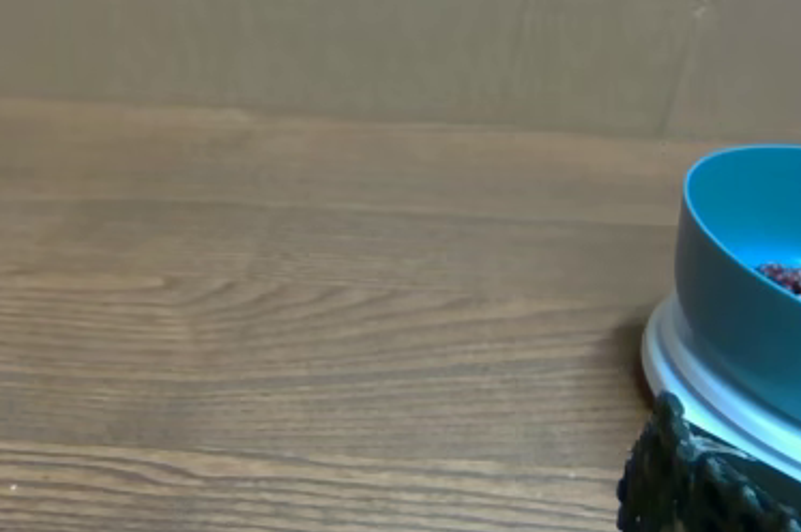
(1) Sideways adjustment for the bowl seen at (797,207)? (Unit: inches)
Solution: Right 10.0 in
(2) How far forward of the tool tip is the bowl seen at (797,207), along the tool axis? (Unit: inches)
Solution: 10.0 in
